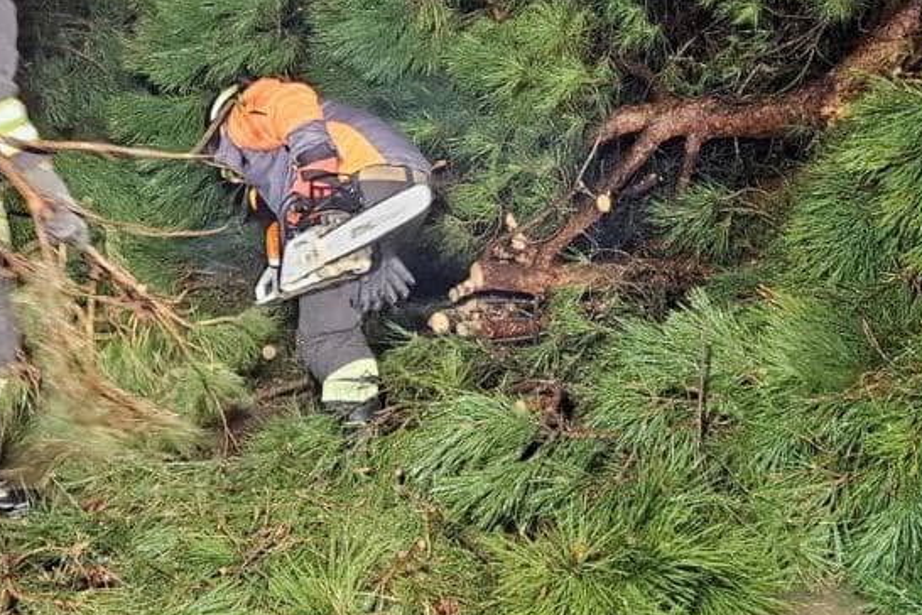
**The work glove seen at (58,206) — depth?
(A) 5.7 m
(B) 3.4 m**
(B)

**The point at (181,188) to the work glove seen at (58,206), how far?
(A) 1.3 m
(B) 2.6 m
(C) 0.3 m
(D) 0.6 m**
(D)

**From where the camera sits, does the point at (372,482) lie nearer than the point at (377,320)?
(A) No
(B) Yes**
(B)

**How far is the pine branch seen at (701,132) from where the picture was taken?
(A) 13.3 m
(B) 7.0 m
(C) 3.7 m
(D) 25.4 m**
(C)

